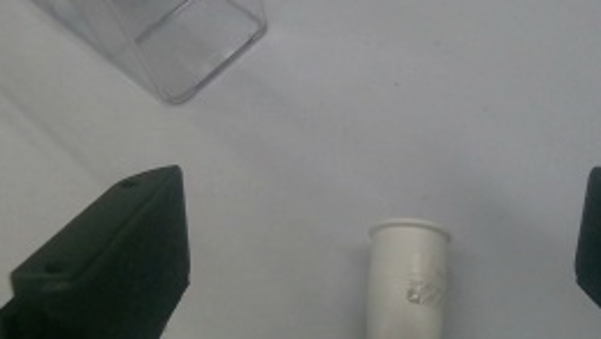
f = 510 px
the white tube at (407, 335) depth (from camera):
141 mm
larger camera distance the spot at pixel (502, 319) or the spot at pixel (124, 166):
the spot at pixel (124, 166)
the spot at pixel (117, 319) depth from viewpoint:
71 mm
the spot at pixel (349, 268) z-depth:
175 mm
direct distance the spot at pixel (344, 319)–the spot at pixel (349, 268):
17 mm
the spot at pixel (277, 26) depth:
229 mm
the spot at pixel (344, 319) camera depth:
167 mm
